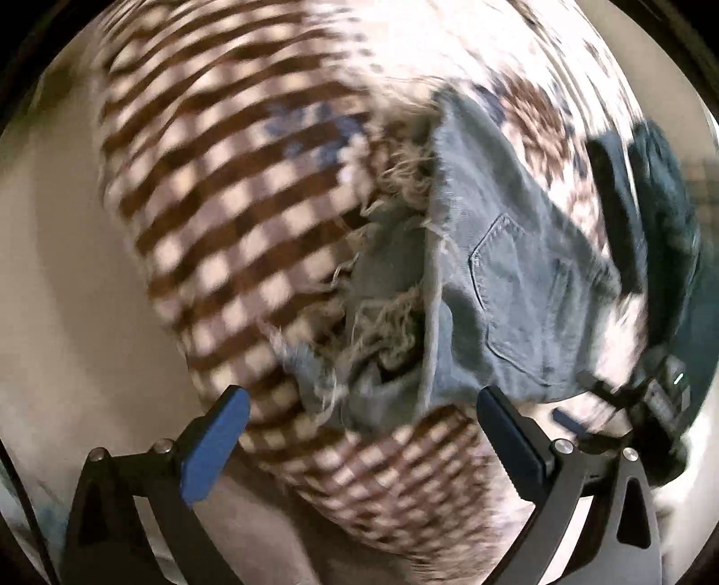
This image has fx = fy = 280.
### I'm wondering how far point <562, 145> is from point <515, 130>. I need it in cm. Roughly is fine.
14 cm.

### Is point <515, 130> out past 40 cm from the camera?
No.

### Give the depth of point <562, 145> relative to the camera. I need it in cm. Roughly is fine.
31 cm.

